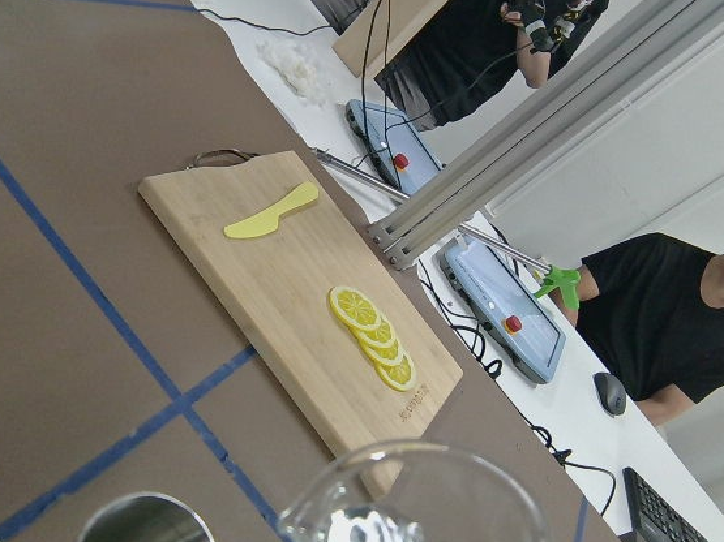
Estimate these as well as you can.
### Identify the one closer to the camera: point x=261, y=207 or point x=60, y=262.
Point x=60, y=262.

### Report the depth value at point x=419, y=4. Use centimeters. Roughly is fine.
Around 125cm.

### Using depth, how far is point x=487, y=67 from point x=665, y=265, in centimeters? Roughly is fine.
Around 71cm.

